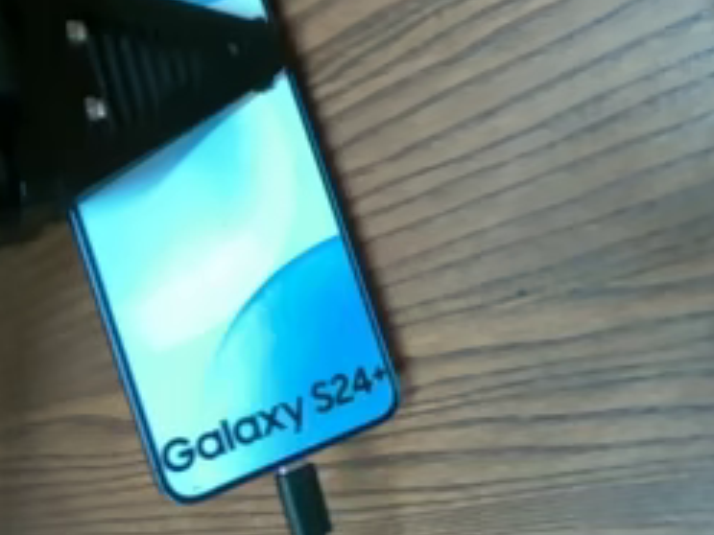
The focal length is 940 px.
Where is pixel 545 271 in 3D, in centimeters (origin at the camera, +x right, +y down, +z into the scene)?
(5.5, 0.1, 27.2)

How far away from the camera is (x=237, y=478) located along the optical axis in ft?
0.930

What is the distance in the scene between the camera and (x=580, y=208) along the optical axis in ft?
0.868

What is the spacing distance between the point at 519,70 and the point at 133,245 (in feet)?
0.408

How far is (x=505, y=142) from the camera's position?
271 mm

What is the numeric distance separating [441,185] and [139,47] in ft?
0.317

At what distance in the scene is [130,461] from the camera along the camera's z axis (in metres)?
0.356

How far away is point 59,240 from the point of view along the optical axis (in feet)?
1.162

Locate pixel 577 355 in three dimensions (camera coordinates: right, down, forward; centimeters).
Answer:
(6.4, 2.5, 27.2)

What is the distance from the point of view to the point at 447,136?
0.913 feet

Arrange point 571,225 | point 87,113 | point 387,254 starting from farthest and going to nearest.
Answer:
1. point 387,254
2. point 571,225
3. point 87,113

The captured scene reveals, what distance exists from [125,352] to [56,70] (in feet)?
0.293

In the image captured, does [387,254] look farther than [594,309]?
Yes

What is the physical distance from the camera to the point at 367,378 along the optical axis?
0.940ft

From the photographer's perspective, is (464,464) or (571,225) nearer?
(571,225)

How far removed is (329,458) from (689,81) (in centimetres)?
16.6

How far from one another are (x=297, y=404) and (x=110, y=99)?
0.105m

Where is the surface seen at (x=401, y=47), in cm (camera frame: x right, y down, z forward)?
(1.4, -6.7, 28.0)

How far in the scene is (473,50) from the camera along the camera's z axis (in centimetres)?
27.0

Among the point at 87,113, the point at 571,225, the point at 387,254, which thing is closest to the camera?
the point at 87,113

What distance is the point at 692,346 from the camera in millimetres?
257

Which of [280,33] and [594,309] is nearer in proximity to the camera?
[594,309]

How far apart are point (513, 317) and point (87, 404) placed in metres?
0.174
